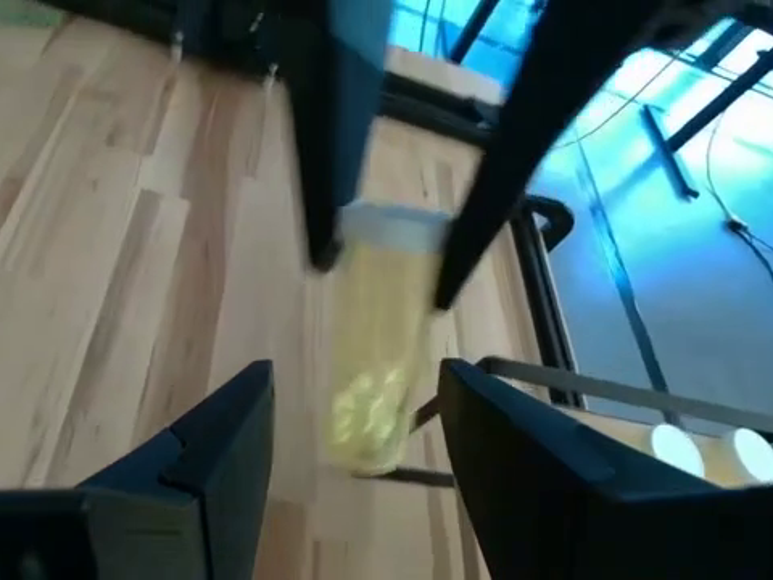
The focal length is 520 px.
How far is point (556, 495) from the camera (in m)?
0.065
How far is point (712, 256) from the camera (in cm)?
241.6
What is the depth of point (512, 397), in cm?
8.6
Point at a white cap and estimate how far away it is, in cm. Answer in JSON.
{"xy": [672, 448], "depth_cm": 22.2}
